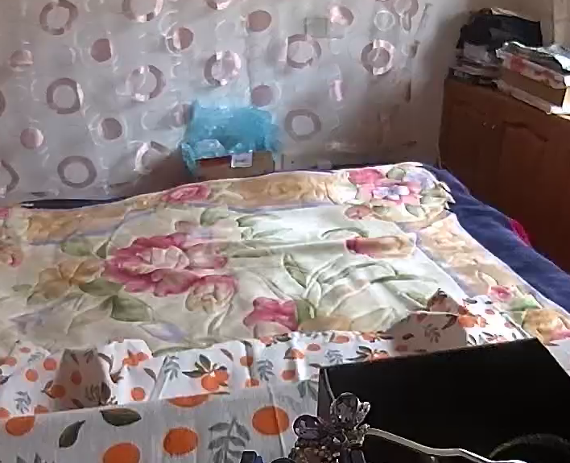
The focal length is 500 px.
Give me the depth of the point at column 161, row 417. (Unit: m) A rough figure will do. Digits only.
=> 0.26
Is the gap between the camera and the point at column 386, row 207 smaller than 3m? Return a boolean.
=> True
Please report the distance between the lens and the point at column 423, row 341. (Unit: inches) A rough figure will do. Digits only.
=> 28
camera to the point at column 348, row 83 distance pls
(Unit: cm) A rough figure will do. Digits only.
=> 202
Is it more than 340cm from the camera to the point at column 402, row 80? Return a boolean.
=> False
